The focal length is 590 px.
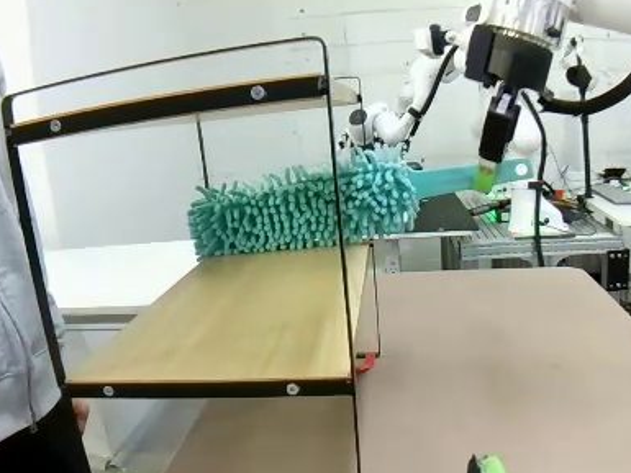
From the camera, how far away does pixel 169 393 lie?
368mm

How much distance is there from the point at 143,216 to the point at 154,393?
2327 millimetres

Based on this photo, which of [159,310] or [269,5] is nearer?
[159,310]

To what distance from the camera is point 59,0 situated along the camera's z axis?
6.547 ft

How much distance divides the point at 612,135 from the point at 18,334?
136.04 inches

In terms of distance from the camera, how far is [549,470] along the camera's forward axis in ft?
1.596

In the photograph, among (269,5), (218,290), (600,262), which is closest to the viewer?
(218,290)

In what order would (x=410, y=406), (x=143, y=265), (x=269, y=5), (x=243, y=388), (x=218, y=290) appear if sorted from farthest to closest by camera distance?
(x=269, y=5)
(x=143, y=265)
(x=410, y=406)
(x=218, y=290)
(x=243, y=388)

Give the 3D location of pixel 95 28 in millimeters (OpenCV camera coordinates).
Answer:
(-885, -885, 2259)

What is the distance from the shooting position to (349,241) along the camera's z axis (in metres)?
0.707

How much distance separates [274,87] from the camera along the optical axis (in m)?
0.313

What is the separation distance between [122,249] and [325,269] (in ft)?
3.781

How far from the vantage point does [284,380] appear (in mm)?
358

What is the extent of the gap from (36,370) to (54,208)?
4.612 feet

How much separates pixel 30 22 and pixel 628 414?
2.032m

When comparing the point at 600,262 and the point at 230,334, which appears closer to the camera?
the point at 230,334

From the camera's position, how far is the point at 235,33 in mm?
3263

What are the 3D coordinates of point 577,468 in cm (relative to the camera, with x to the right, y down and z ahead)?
(24.6, 20.5, 48.1)

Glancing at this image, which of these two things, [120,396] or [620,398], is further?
[620,398]

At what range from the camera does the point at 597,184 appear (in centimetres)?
262.7

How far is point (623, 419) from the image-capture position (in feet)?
1.806

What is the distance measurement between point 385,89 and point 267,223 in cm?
273.1

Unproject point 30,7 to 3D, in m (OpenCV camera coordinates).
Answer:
(-0.960, -0.825, 1.801)
